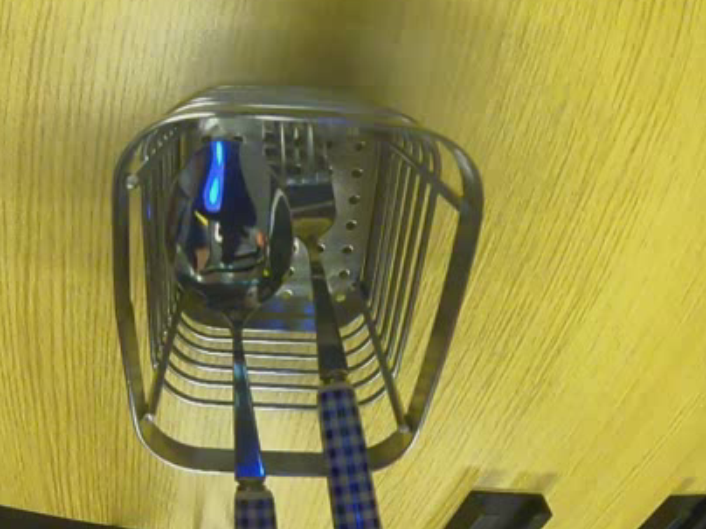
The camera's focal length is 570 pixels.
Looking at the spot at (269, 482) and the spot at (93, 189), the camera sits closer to the spot at (93, 189).
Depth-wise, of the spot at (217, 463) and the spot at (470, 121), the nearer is the spot at (217, 463).
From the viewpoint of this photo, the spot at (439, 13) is 18.9 cm away.
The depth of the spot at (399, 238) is 21.3 cm.
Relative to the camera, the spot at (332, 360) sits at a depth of 15.6 cm.
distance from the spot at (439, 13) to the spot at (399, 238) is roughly 9.9 cm
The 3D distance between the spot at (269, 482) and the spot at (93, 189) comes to 19.6 cm.
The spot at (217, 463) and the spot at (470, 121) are 16.3 cm apart.
